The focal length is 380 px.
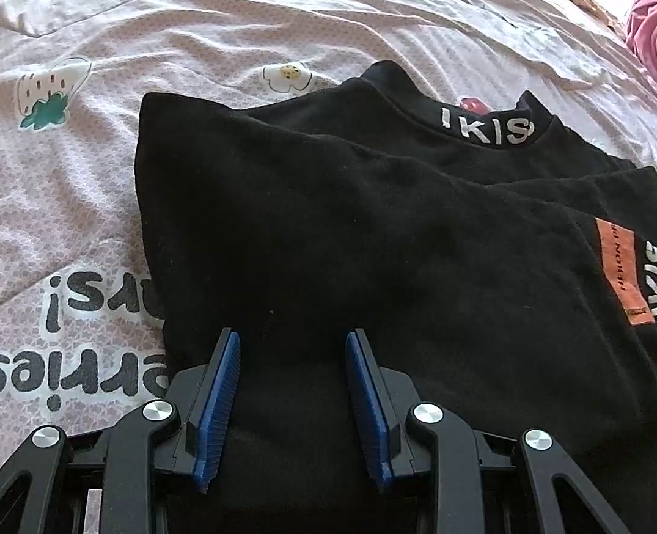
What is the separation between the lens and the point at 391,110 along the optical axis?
19.4cm

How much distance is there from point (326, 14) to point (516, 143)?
17.5 centimetres

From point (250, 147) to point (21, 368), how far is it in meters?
0.124

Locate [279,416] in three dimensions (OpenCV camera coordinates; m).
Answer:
(-0.013, 0.043, 0.101)

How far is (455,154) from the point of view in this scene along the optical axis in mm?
201

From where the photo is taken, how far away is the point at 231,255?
0.396ft

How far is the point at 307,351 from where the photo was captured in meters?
0.116

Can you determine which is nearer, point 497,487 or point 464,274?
point 497,487

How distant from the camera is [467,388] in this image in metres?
0.117

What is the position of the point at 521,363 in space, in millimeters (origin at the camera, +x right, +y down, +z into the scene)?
(74, 37, 127)

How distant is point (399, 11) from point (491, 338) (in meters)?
0.307

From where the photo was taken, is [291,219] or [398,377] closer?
[398,377]

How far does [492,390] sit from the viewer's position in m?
0.118

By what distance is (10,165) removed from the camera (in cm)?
14.2

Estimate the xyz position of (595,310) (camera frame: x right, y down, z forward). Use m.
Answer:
(0.138, 0.023, 0.157)

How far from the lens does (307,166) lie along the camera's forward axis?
13.9 cm

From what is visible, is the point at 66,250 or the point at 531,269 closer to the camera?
the point at 66,250

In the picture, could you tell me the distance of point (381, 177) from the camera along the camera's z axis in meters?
0.151

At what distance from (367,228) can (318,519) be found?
98 millimetres

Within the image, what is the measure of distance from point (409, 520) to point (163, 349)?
0.102m

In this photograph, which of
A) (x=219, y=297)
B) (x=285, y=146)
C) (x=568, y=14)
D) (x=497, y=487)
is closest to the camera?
(x=497, y=487)

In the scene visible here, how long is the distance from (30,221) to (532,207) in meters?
0.252

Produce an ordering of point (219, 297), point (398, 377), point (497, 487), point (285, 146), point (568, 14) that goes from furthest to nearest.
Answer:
point (568, 14)
point (285, 146)
point (219, 297)
point (398, 377)
point (497, 487)
